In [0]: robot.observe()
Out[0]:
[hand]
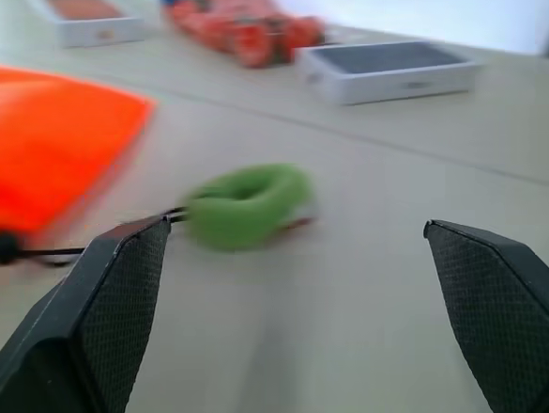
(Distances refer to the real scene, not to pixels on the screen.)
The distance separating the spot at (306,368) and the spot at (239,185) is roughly 105 millimeters.
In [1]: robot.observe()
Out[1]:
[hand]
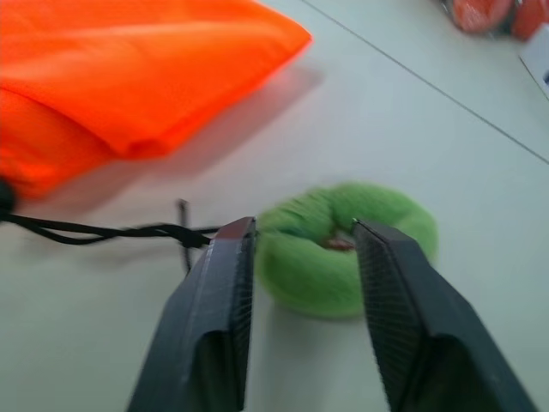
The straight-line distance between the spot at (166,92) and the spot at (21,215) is 76 millimeters.
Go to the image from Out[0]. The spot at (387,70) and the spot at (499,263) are 328 millimeters apart.
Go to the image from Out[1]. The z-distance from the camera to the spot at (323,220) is 135 millimeters.
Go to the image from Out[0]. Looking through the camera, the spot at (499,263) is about 73 millimeters away.
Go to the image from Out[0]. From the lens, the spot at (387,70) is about 362 millimeters away.
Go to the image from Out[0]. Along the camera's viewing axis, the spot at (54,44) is 441 millimeters out.
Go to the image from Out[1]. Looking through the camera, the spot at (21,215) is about 127 millimeters away.
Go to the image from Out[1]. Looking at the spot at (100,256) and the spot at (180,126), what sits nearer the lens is the spot at (100,256).
